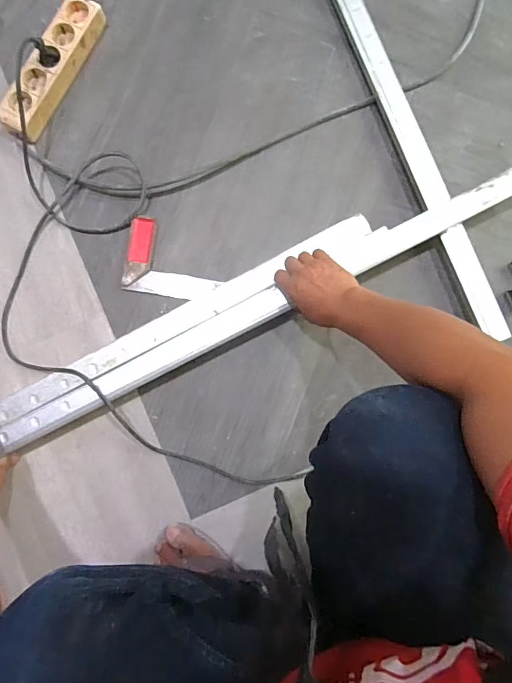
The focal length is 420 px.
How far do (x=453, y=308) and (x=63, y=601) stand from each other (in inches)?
26.04

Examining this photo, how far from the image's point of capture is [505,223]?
2.370ft

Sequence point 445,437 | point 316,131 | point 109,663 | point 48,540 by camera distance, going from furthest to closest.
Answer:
point 316,131, point 48,540, point 445,437, point 109,663

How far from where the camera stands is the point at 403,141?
703 millimetres

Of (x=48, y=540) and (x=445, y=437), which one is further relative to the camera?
(x=48, y=540)

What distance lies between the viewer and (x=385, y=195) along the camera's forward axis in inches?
27.93

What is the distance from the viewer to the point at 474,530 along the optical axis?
1.033 ft

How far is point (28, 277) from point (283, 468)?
52.3cm

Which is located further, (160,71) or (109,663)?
(160,71)

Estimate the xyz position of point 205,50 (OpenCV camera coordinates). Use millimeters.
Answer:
(-90, -506, 728)

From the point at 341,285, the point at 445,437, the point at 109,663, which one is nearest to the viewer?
the point at 109,663

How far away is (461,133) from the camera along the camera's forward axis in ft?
2.44

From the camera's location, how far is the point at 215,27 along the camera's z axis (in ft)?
2.41

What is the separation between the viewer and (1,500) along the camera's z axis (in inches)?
25.82

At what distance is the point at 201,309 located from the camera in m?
0.67

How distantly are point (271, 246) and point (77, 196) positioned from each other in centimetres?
33.4

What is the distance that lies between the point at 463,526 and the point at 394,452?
0.07 m

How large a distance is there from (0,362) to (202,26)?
0.67 metres

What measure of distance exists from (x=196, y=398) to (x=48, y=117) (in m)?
0.53

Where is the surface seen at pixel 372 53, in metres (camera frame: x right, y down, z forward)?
(0.193, -0.480, 0.705)

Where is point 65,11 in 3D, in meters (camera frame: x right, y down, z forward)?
(-0.315, -0.545, 0.685)

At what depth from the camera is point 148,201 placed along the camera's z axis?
2.298ft
